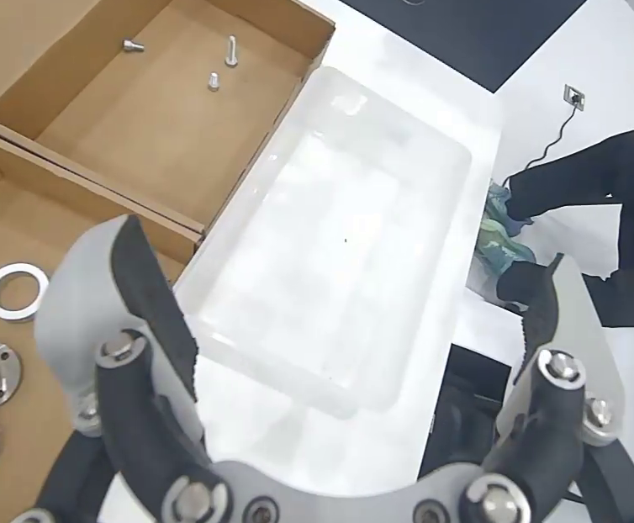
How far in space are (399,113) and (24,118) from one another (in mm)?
437

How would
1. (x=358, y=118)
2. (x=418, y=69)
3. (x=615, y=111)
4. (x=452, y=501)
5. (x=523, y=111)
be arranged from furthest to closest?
(x=615, y=111) → (x=523, y=111) → (x=418, y=69) → (x=358, y=118) → (x=452, y=501)

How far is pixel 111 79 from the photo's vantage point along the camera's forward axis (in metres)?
0.448

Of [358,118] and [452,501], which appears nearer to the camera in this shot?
[452,501]

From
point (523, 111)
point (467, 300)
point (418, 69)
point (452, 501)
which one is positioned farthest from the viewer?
point (523, 111)

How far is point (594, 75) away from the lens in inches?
78.92

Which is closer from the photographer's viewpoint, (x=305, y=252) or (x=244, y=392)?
(x=244, y=392)

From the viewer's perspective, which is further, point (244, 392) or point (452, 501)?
point (244, 392)

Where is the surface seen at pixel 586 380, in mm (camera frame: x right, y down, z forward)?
(57, 26, 82)

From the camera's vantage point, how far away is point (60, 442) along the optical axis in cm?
34.2

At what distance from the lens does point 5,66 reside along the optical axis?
14.41 inches

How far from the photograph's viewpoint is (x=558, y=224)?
1.514m

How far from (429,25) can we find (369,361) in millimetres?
1108

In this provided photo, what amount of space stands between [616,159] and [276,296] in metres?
1.068

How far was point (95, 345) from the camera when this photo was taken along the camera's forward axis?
87mm

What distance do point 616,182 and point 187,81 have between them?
110.8 cm

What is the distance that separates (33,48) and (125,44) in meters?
0.107

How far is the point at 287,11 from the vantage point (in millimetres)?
481

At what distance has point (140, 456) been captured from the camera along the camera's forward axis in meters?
0.072

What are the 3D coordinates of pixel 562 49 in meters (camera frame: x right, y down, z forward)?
(1.335, -1.152, 1.995)

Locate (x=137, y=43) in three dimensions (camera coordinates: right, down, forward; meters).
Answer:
(-0.215, -0.260, 0.470)

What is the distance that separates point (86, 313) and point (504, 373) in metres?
0.926

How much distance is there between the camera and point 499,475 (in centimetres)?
6.4
